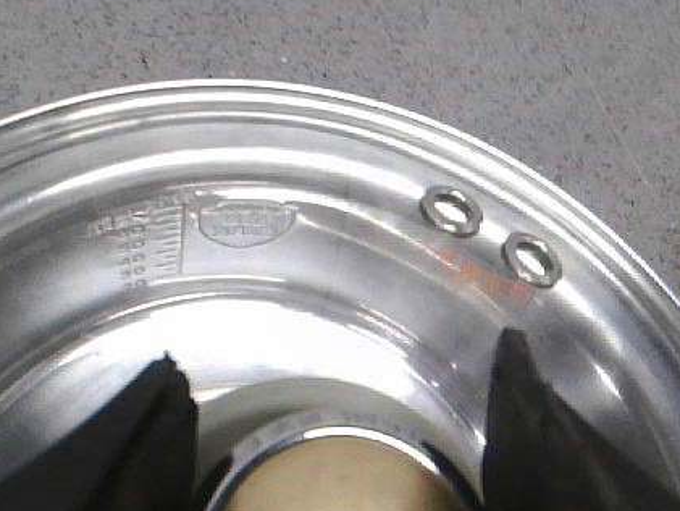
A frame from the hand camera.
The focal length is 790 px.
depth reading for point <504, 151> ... 15 inches.
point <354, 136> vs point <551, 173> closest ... Point <354, 136>.
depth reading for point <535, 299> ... 9 inches.
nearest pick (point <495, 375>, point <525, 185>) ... Point <495, 375>.
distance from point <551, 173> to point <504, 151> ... 1 inch.
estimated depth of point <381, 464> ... 4 inches.
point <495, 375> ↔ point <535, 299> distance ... 4 inches.
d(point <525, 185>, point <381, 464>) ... 5 inches.
